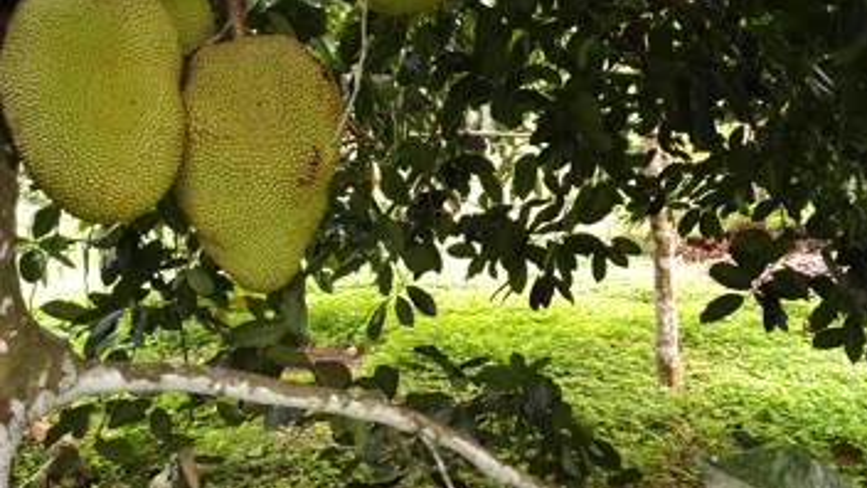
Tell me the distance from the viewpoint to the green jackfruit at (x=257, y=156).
Approx. 262.1 centimeters
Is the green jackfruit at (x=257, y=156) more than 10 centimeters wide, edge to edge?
Yes
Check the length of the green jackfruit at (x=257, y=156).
Approx. 36.9 centimeters
